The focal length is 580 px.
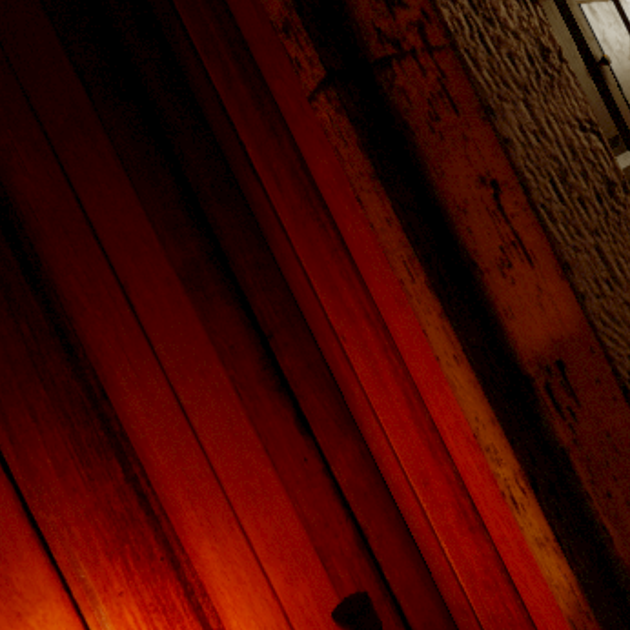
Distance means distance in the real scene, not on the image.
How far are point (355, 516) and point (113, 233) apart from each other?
0.71 metres

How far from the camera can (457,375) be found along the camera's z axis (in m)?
0.76

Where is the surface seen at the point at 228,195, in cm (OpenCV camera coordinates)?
(-17, -25, 122)

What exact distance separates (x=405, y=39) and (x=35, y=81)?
74cm

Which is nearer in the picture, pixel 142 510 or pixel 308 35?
pixel 308 35

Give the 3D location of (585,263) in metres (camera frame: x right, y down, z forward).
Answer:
(0.32, -0.06, 0.65)

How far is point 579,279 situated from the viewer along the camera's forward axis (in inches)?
25.1

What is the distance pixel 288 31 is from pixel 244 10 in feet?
0.98

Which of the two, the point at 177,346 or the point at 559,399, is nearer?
the point at 559,399

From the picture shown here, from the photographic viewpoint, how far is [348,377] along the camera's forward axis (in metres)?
1.20

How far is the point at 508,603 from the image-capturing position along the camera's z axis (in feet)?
3.51

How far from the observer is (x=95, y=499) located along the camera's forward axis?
3.28 ft

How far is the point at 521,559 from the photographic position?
3.26 feet

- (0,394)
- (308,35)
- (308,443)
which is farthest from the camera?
(308,443)

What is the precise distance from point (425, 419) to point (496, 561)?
29 centimetres

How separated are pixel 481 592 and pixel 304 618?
34 centimetres

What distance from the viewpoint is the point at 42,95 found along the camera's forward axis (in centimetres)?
110

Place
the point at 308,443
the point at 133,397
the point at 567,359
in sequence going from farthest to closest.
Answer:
1. the point at 308,443
2. the point at 133,397
3. the point at 567,359

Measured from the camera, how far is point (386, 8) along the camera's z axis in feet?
2.21

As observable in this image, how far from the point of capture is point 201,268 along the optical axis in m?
1.16

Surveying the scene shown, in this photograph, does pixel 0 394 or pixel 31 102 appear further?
pixel 31 102

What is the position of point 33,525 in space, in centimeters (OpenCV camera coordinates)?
(-41, 31, 96)

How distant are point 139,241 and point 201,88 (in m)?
0.35
